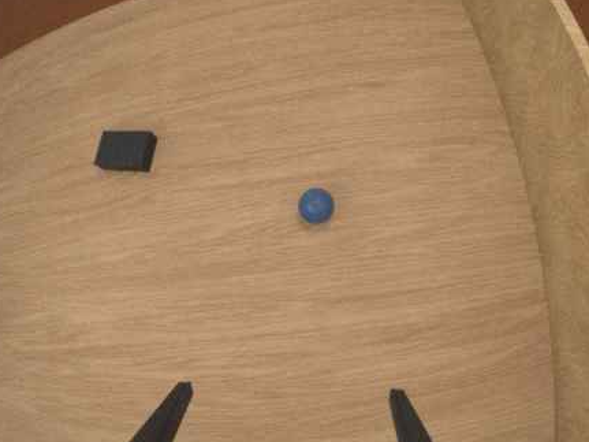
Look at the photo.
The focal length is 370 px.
Getting the TCP in line with the block located at <126, 151> takes 23.8 centimetres to the left and 7.3 centimetres up.
If you compare the spot at pixel <126, 170> and the ball located at <316, 205>, the one nearest the gripper jaws is the ball located at <316, 205>.
Measured from the camera, the block located at <126, 151> is 42.7 centimetres away.
